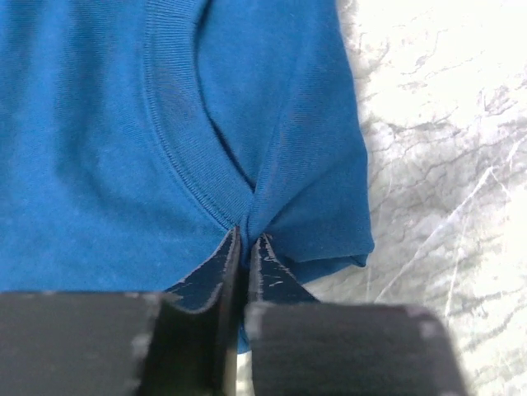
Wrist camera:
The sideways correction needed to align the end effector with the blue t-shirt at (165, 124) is 35 millimeters left.
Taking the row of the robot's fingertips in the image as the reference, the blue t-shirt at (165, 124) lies above it.
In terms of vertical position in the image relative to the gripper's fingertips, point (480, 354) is further down.
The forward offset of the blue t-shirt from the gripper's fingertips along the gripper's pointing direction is 30 millimeters.
